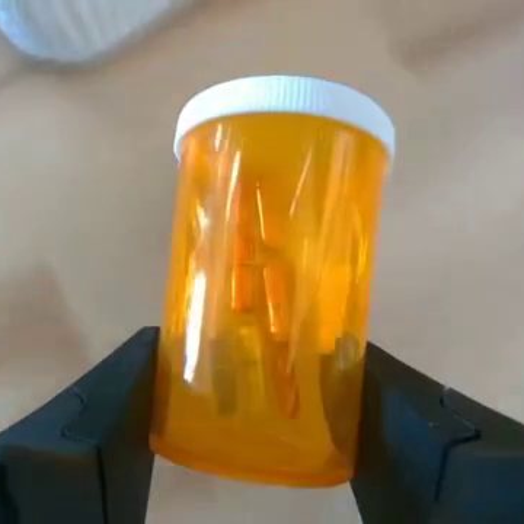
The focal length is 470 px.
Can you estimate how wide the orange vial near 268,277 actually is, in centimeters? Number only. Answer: 3.7
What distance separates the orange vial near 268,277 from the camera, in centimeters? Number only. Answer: 7.8
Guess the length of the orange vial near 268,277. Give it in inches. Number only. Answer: 2.6
